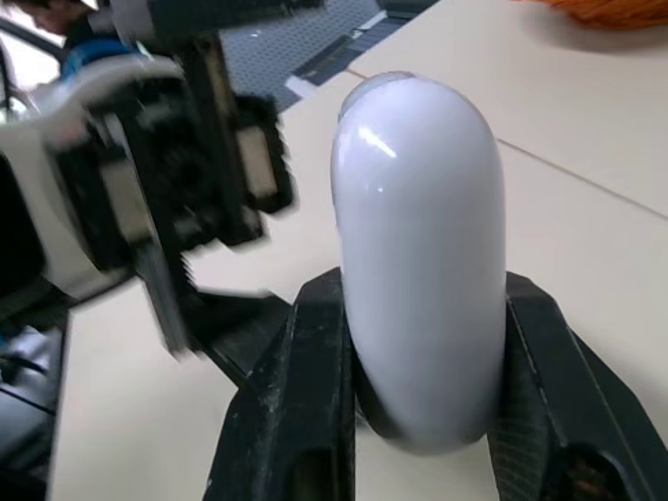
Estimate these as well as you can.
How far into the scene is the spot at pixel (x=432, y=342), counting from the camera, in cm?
6.5 cm

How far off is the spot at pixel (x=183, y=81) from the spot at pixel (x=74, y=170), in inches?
1.5 in

